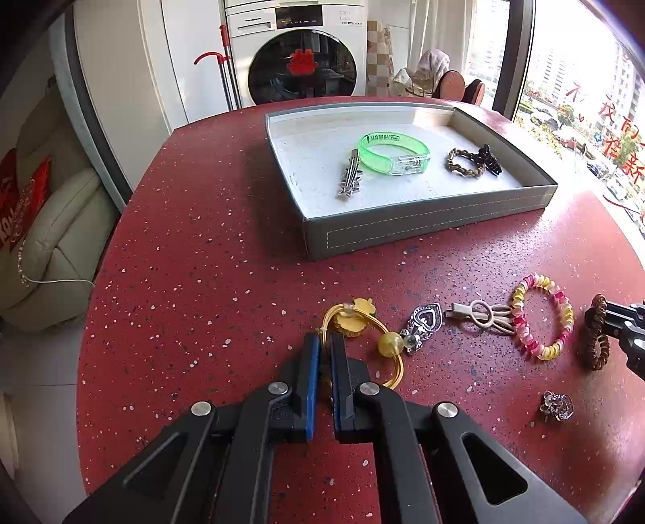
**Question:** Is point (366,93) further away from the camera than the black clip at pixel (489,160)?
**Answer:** Yep

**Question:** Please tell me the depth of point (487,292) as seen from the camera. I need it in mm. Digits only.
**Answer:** 144

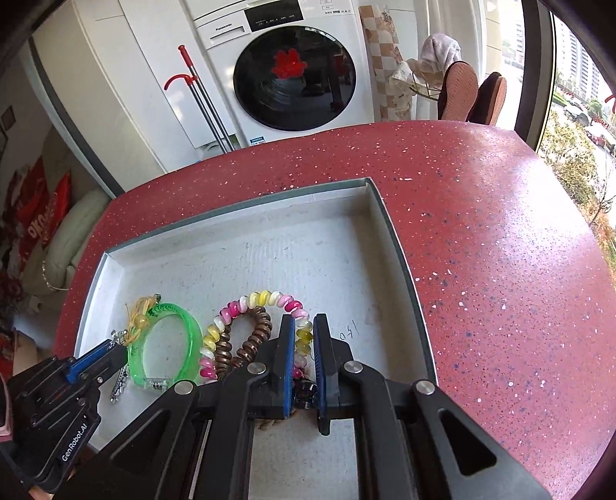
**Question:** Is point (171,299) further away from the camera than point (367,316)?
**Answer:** Yep

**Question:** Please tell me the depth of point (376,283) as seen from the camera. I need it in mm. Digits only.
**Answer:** 150

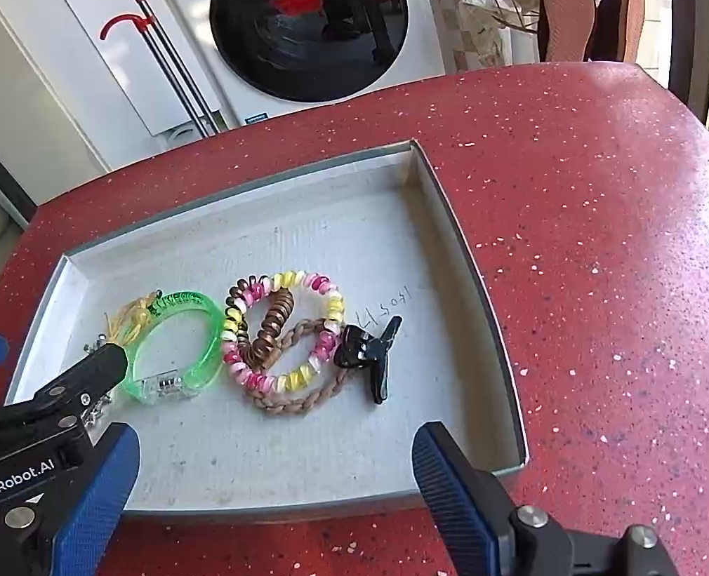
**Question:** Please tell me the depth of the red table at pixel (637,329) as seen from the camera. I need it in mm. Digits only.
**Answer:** 190

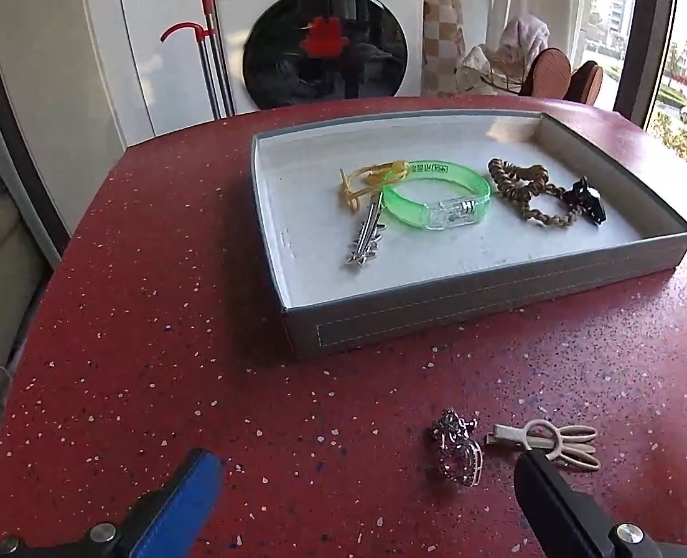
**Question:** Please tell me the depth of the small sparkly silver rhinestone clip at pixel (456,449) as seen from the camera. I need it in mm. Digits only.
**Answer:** 135

